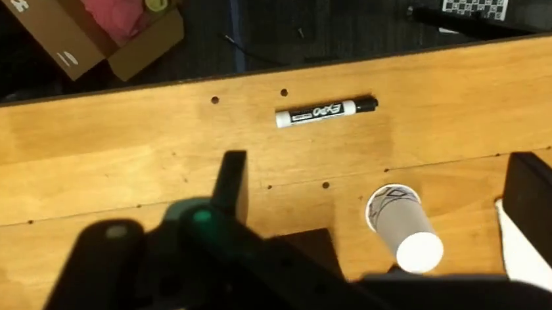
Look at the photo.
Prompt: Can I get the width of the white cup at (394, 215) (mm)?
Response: About 55 mm.

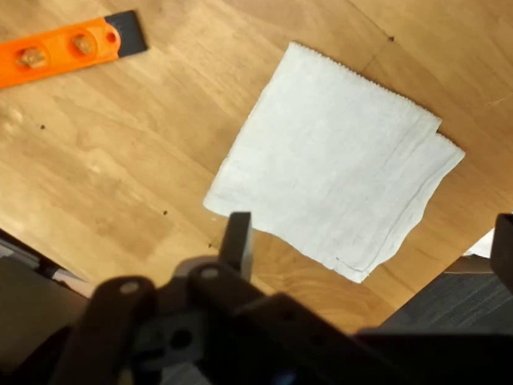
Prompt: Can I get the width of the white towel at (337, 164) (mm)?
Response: About 215 mm.

